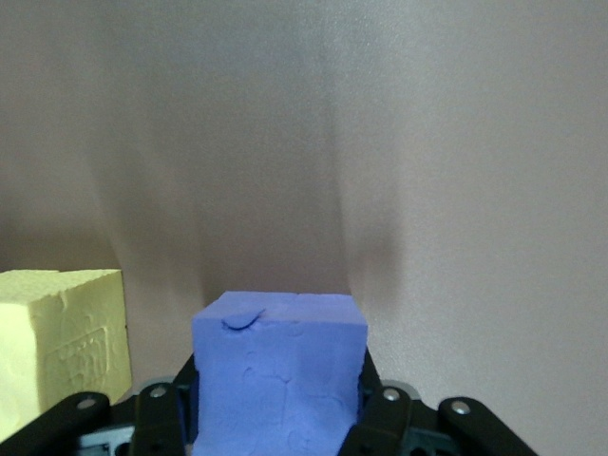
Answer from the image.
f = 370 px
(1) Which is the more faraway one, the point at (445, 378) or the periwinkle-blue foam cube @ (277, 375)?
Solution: Farther: the point at (445, 378)
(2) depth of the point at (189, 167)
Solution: 0.177 metres from the camera.
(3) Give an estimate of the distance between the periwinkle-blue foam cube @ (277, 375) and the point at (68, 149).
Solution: Approximately 0.149 metres.
